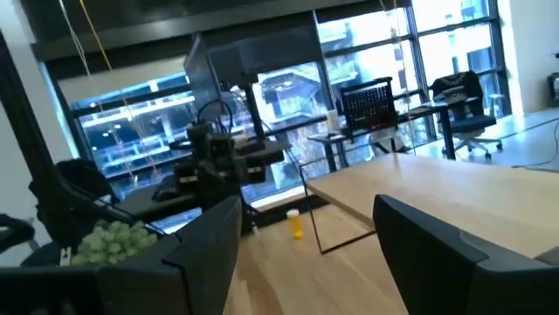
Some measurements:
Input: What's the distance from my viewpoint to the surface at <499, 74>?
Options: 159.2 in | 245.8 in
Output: 159.2 in
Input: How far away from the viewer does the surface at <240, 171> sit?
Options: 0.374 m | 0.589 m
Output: 0.589 m
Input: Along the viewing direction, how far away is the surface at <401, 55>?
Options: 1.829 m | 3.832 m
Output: 3.832 m
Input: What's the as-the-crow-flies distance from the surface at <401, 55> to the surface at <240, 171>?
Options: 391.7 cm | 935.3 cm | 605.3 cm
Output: 391.7 cm
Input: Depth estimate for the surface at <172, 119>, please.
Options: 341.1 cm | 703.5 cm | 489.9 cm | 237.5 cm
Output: 341.1 cm
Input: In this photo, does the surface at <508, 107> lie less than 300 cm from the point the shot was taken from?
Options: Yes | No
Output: No
